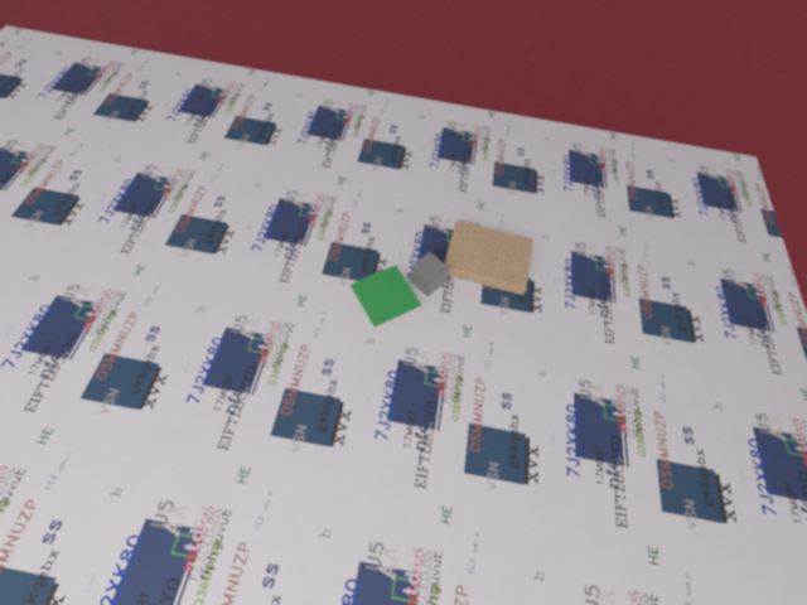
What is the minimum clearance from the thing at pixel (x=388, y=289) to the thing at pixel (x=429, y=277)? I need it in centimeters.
0.4

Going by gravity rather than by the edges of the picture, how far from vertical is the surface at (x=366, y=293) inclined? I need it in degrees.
89

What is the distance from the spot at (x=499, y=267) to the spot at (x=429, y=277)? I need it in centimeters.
9.1

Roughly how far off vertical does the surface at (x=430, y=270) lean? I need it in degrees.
90

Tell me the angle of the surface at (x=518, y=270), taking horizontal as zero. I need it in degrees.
0

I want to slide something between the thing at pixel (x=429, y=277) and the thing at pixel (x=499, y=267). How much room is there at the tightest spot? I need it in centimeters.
0.5

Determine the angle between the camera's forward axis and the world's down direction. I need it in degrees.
30

